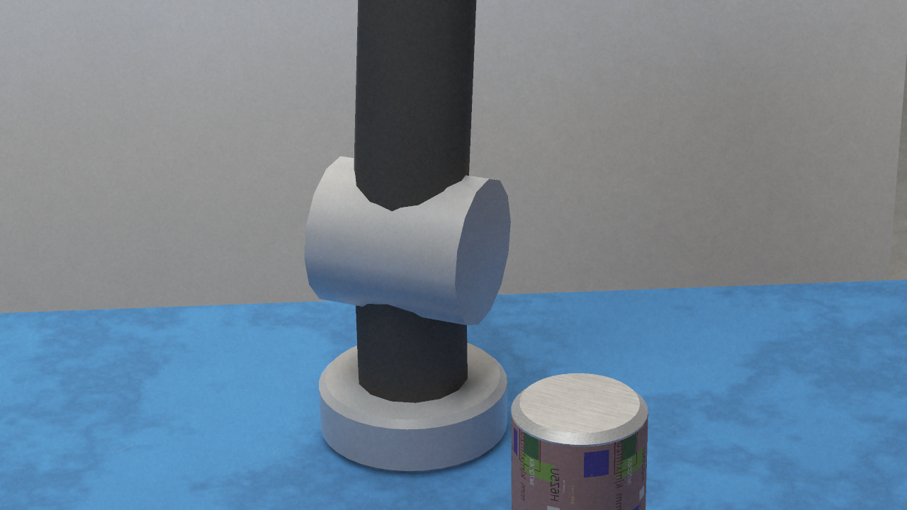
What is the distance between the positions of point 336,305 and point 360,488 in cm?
22.5

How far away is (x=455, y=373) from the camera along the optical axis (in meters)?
1.222

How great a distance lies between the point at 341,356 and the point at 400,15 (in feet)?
0.757

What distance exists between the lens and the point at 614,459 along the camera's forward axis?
1.019 m

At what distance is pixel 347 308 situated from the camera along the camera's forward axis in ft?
4.587

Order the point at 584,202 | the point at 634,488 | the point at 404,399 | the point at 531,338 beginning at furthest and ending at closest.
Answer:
the point at 584,202 → the point at 531,338 → the point at 404,399 → the point at 634,488

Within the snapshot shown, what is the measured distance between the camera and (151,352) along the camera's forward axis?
53.08 inches

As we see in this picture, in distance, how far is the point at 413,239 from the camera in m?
1.162

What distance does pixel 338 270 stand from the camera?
118.3 cm

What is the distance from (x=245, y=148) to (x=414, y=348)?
1.652 ft

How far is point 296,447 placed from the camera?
1242 mm

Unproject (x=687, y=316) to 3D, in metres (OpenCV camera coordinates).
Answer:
(0.150, 0.039, 1.381)

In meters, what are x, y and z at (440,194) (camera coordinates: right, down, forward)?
(-0.007, -0.033, 1.169)

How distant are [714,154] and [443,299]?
57.1cm

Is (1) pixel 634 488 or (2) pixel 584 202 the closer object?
(1) pixel 634 488

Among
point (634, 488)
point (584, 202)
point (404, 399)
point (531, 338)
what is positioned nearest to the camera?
point (634, 488)

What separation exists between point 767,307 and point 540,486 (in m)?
0.403

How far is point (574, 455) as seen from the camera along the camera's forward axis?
101.4cm

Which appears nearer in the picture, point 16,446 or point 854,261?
point 16,446

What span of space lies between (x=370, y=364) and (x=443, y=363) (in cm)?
4.1

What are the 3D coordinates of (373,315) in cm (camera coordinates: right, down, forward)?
(-4.4, 3.4, 120.0)

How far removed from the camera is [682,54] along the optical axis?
5.414 ft

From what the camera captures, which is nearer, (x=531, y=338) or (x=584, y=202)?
(x=531, y=338)
